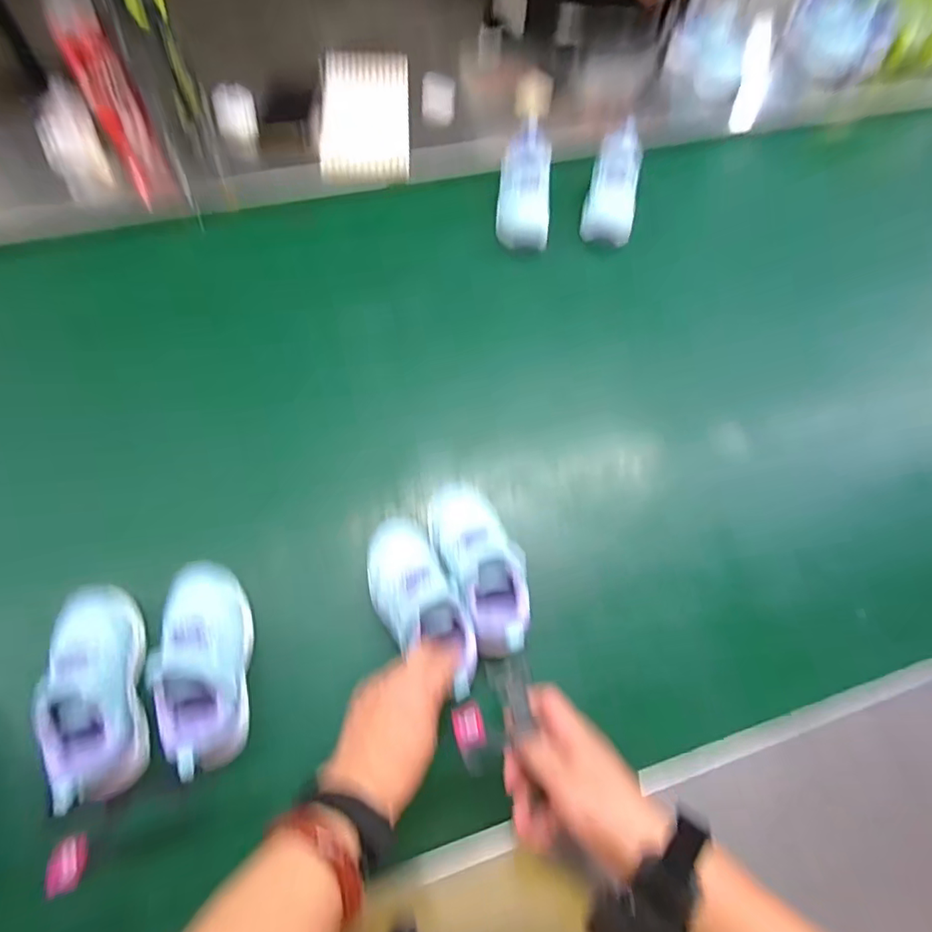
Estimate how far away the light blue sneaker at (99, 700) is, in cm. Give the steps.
Edges: (86, 588), (94, 802)
Physical size parallel to the image plane ~ 17.5 cm
Apparent size = sqrt((94 - 86)**2 + (802 - 588)**2) = 214 px
Focal length ~ 530 px
Distance = focal length * physical size / apparent size = 530 * 17.5 / 214 = 43.3 cm
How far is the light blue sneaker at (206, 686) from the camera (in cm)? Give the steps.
Edges: (202, 562), (190, 781)
Physical size parallel to the image plane ~ 18.6 cm
Apparent size = sqrt((202 - 190)**2 + (781 - 562)**2) = 219 px
Distance = focal length * physical size / apparent size = 530 * 18.6 / 219 = 45.0 cm
